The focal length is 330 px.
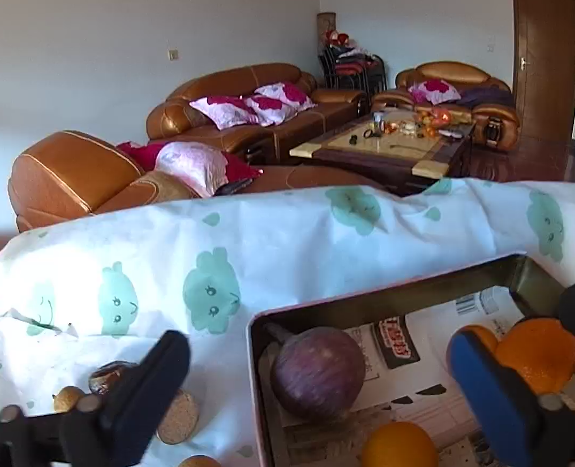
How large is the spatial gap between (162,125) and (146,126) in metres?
0.220

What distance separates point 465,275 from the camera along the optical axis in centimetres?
19.5

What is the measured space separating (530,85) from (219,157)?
3952 millimetres

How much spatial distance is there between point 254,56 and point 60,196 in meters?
2.842

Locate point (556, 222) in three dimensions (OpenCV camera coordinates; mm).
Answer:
(235, -11, 216)

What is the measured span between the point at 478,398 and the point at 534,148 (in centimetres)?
410.4

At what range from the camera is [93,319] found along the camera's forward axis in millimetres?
245

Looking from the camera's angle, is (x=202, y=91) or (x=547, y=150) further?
(x=547, y=150)

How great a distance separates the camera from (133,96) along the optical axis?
2.217 metres

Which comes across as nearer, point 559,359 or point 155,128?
point 559,359

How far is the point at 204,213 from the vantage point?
254mm

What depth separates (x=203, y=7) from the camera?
2.455m

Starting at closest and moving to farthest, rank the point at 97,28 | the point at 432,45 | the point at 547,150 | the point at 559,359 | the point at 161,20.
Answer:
the point at 559,359, the point at 97,28, the point at 161,20, the point at 547,150, the point at 432,45

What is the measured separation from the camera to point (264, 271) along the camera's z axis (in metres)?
0.233

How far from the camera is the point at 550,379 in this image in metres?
0.110

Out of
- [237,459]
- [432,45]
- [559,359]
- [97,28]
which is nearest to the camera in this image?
[559,359]

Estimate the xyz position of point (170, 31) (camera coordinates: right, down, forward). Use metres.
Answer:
(-1.036, -1.720, 2.291)

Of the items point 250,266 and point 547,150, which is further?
point 547,150

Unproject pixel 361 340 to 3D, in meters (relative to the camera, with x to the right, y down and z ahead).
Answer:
(0.047, 0.069, 0.198)

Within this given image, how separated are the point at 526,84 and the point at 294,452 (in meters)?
4.527

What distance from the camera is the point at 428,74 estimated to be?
3258 millimetres

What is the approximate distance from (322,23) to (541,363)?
4.846 meters

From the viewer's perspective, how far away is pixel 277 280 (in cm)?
23.2
